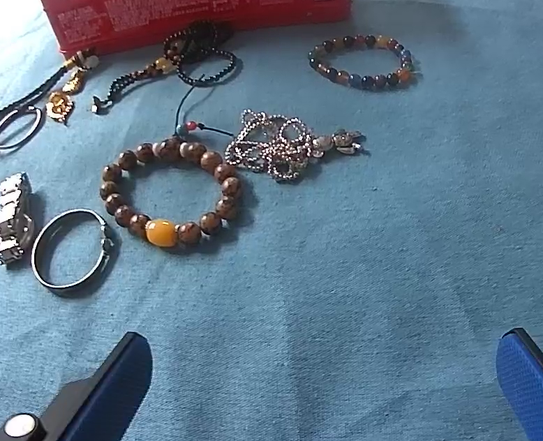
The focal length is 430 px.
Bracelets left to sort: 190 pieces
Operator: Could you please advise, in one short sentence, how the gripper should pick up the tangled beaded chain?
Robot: Grip it gently and lift it slowly so that the strands don't snag or tighten.
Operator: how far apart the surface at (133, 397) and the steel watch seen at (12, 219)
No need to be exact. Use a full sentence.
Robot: The steel watch seen at (12, 219) lies at a distance from the surface at (133, 397) of about 7 inches.
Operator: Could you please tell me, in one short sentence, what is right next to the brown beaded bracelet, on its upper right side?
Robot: A tangled, shiny beaded chain is next to it.
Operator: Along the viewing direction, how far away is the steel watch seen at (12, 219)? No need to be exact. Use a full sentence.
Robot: The steel watch seen at (12, 219) has a depth from the camera of 8 inches.
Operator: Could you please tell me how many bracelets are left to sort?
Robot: There are 190 bracelets left to sort.
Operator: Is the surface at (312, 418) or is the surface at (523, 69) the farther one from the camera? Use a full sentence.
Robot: Given the surface at (312, 418) and the surface at (523, 69), the farther one from the lens is the surface at (523, 69).
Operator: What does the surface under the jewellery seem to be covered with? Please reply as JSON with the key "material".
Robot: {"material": "fabric"}
